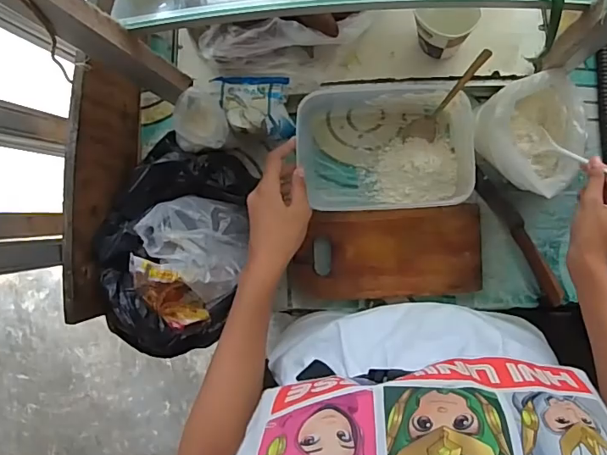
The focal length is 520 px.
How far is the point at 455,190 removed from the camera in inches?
24.08

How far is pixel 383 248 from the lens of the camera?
0.631 metres

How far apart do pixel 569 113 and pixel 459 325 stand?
0.889 ft

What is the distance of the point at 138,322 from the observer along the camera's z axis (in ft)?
1.763

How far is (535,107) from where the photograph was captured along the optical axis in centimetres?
55.7

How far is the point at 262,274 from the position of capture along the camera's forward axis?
1.623 ft

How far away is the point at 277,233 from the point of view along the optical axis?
20.14 inches

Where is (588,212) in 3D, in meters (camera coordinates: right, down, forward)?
(0.276, -0.013, 0.454)

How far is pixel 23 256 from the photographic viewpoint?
491mm

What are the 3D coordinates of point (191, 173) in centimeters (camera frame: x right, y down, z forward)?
(-12.6, -6.0, 57.6)

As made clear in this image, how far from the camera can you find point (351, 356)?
1.458ft

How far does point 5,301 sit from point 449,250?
4.985 feet

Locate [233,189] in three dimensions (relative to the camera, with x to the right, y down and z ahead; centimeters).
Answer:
(-8.0, -4.2, 59.4)

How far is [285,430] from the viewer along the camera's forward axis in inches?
10.83

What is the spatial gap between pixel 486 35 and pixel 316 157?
0.865 feet
